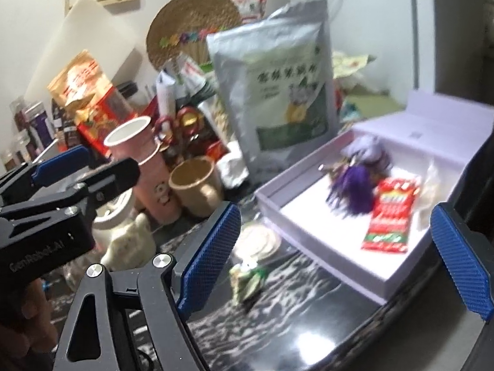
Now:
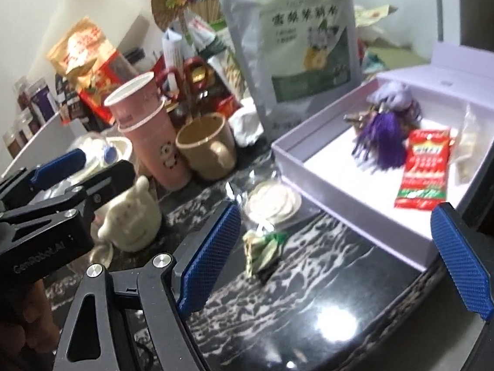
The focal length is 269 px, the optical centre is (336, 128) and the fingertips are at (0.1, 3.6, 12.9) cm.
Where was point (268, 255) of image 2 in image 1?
[252, 287]
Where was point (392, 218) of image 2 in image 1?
[358, 259]
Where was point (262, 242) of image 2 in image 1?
[247, 276]
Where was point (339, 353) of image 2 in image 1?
[311, 369]
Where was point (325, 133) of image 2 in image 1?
[303, 181]
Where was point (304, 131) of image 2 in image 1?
[283, 179]
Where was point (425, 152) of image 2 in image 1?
[391, 201]
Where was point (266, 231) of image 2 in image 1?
[250, 267]
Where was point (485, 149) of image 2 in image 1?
[444, 199]
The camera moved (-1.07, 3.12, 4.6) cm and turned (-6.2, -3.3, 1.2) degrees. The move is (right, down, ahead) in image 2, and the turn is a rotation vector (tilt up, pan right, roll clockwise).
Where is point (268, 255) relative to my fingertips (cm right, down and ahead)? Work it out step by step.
Same point in image 1: (252, 287)
Lens distortion: too large to triangulate
Depth by eye: about 24.5 cm
Right of the camera: about -6.8 cm
Down from the camera: about 12.8 cm
From the fingertips = (right, down, depth) - fingertips = (-6.8, 12.8, 24.5) - (0.1, 3.6, 12.9) = (-6.9, 9.2, 11.6) cm
Would the fingertips close on that exact spot? no
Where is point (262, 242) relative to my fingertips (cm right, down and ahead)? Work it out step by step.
Same point in image 1: (247, 276)
Lens distortion: too large to triangulate
Depth by eye: about 25.2 cm
Right of the camera: about -7.6 cm
Down from the camera: about 11.7 cm
From the fingertips = (right, down, depth) - fingertips = (-7.6, 11.7, 25.2) - (0.1, 3.6, 12.9) = (-7.7, 8.1, 12.3) cm
Would the fingertips close on that exact spot? no
